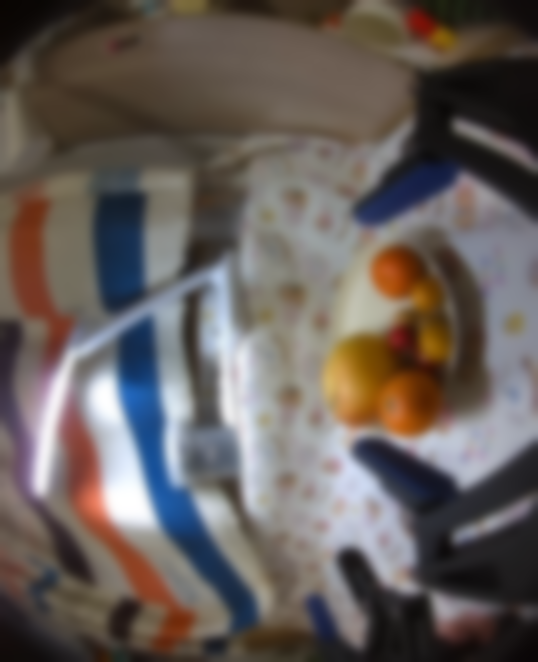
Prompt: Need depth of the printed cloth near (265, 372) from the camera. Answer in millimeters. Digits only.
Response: 313

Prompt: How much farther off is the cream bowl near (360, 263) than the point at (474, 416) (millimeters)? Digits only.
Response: 133

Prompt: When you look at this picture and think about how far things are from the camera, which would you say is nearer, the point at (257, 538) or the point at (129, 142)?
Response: point at (129, 142)

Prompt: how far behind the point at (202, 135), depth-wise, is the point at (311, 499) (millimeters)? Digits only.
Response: 56

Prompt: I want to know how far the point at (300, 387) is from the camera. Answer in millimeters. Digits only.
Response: 328

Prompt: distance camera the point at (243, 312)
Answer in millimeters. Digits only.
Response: 300

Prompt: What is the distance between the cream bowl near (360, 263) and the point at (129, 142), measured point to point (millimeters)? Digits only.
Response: 391

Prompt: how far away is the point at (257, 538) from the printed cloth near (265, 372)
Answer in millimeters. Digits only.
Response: 291

